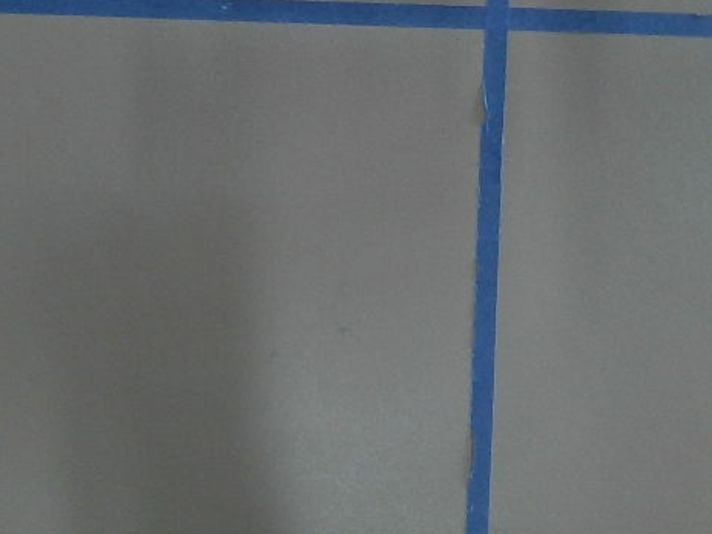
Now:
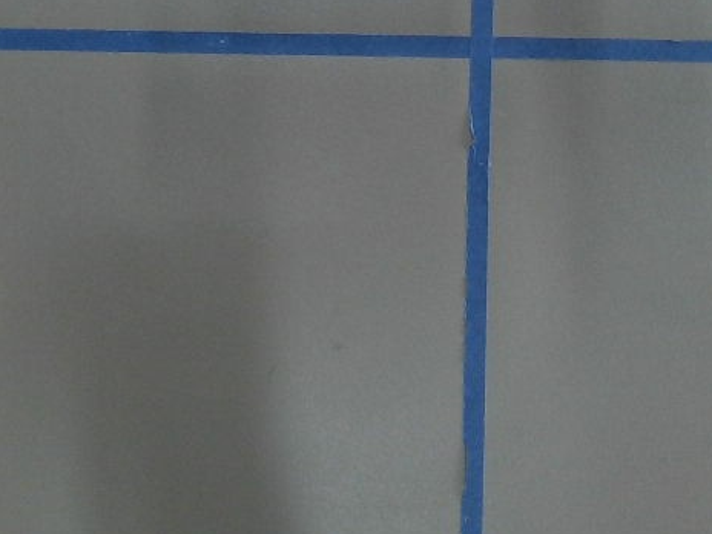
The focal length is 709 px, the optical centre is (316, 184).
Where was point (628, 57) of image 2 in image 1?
[649, 31]
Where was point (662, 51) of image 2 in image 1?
[684, 25]
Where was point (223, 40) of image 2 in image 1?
[225, 6]
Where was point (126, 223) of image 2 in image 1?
[121, 198]
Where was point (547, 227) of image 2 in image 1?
[561, 208]
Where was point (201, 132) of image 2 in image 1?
[201, 104]
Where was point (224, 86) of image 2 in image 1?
[226, 55]
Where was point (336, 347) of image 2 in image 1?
[340, 330]
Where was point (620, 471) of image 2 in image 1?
[631, 460]
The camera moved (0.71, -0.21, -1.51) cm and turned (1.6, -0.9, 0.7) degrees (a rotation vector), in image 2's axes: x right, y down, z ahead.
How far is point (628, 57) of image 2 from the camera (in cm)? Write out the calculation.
Same point in image 1: (649, 31)
Lens distortion: small
With the camera's turn undone = (649, 31) rotated by (-1.6, 0.9, -0.7) degrees = (659, 46)
Shift in x = 659 - 628 = 31 px
Pixels from centre = 659 - 316 = 343 px
Depth = (focal length * move right - pixels from centre * move ahead) / shift = (709 * 0.71 - 343 * (-1.51)) / 31 = (503.39 - (-517.93)) / 31 = 1021.32 / 31 = 32.9 cm
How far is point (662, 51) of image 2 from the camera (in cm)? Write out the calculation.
Same point in image 1: (684, 25)
Lens distortion: small
With the camera's turn undone = (684, 25) rotated by (-1.6, 0.9, -0.7) degrees = (694, 40)
Shift in x = 694 - 662 = 32 px
Pixels from centre = 694 - 316 = 378 px
Depth = (focal length * move right - pixels from centre * move ahead) / shift = (709 * 0.71 - 378 * (-1.51)) / 32 = (503.39 - (-570.78)) / 32 = 1074.17 / 32 = 33.6 cm
